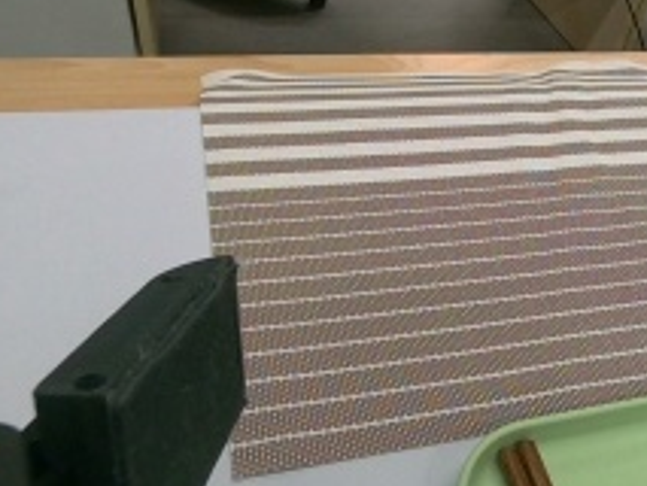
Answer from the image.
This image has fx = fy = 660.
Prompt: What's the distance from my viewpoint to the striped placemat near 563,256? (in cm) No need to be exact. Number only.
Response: 31

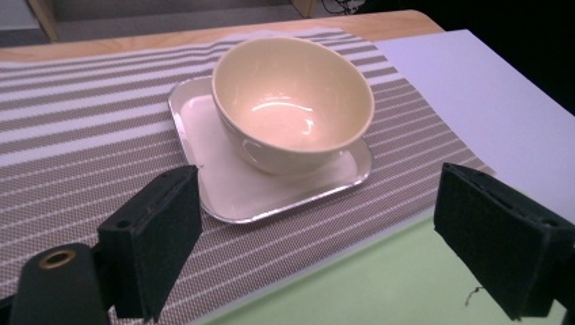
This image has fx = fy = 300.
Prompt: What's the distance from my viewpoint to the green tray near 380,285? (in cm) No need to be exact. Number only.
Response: 21

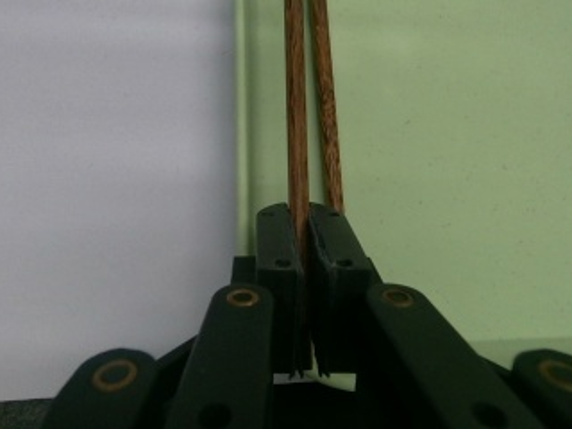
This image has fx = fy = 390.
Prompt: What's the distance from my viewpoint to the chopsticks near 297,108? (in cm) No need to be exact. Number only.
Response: 11

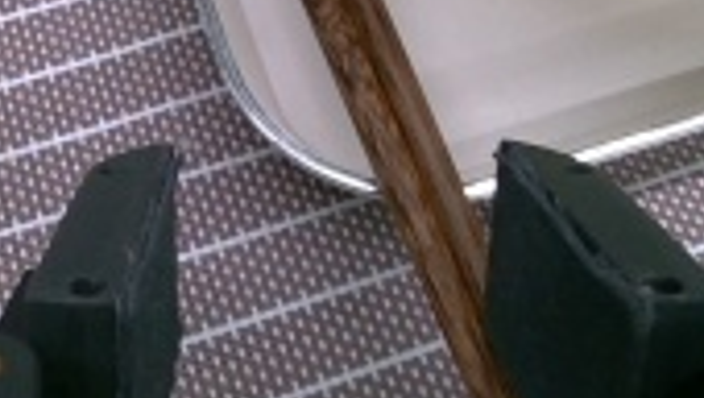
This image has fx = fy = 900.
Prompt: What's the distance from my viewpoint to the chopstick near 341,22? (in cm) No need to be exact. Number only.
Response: 13

